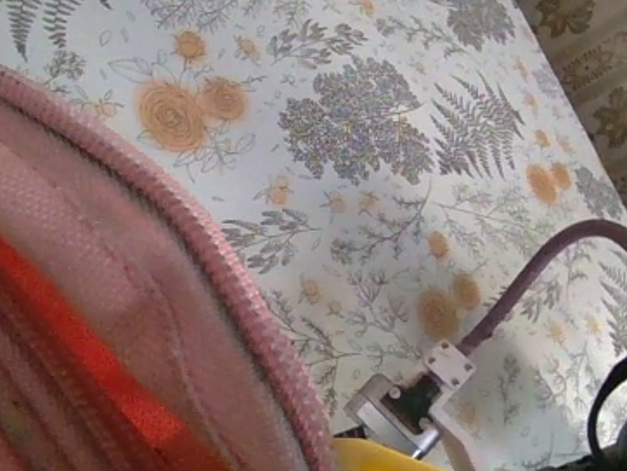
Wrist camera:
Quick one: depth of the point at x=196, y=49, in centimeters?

41.5 centimeters

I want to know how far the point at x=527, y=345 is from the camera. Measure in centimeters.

51.2 centimeters

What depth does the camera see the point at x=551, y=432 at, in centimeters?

49.2 centimeters

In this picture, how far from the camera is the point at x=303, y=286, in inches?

15.8 inches

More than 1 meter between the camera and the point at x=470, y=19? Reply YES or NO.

NO

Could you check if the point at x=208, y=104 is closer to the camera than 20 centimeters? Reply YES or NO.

NO

